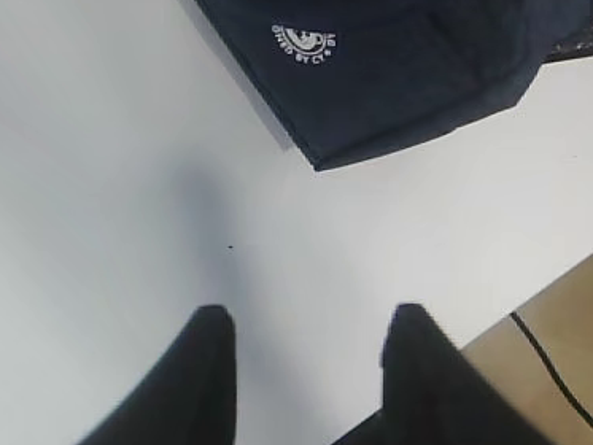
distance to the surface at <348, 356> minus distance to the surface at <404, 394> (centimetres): 35.4
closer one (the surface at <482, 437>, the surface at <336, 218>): surface at <482, 437>
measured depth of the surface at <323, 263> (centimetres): 45.2
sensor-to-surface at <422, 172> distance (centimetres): 48.1
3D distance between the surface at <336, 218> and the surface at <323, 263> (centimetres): 2.7
